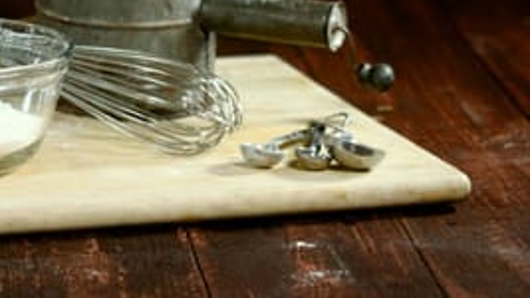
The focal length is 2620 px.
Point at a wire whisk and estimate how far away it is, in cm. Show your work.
Position in the image: (151, 98)
Edge pixels: (68, 72), (239, 124)
Apparent size = sqrt((239 - 68)^2 + (124 - 72)^2) = 179 px
True size: about 12.6 cm
Depth = focal length * true size / apparent size = 2620 * 12.6 / 179 = 184.4 cm
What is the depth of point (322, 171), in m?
1.754
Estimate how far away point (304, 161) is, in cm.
175.9
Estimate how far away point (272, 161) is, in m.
1.756
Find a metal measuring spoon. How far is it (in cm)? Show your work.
Position in the image: (272, 148)
Edge pixels: (245, 159), (308, 134)
Apparent size = sqrt((308 - 245)^2 + (159 - 134)^2) = 68 px
True size: about 4.6 cm
Depth = focal length * true size / apparent size = 2620 * 4.6 / 68 = 177.2 cm
